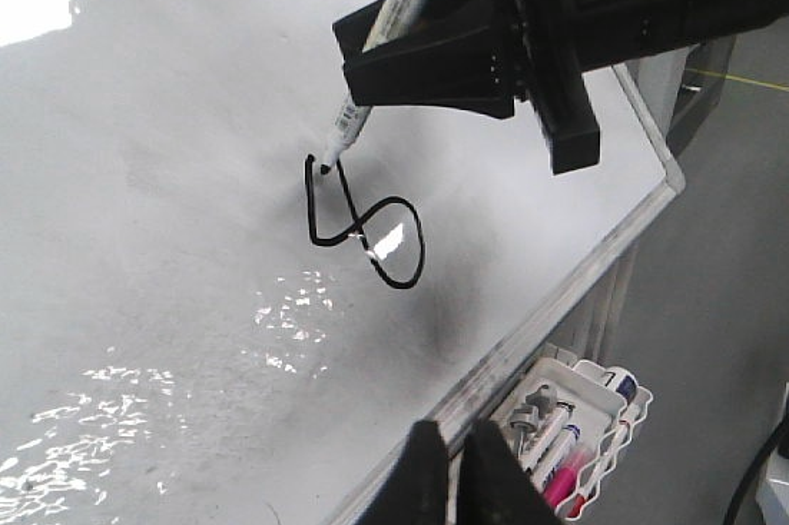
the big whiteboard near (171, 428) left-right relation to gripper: left
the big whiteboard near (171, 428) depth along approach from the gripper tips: 5 inches
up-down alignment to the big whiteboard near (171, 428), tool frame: down by 3 inches
